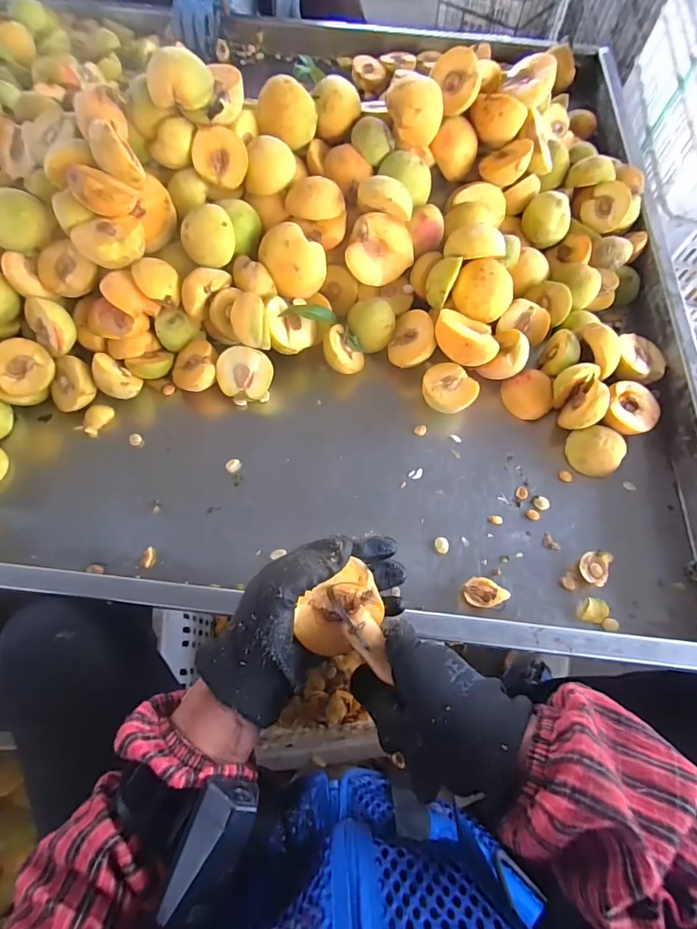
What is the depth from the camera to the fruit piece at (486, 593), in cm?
43.2
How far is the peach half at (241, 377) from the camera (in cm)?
51.5
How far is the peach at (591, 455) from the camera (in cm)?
49.5
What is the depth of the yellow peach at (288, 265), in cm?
51.0
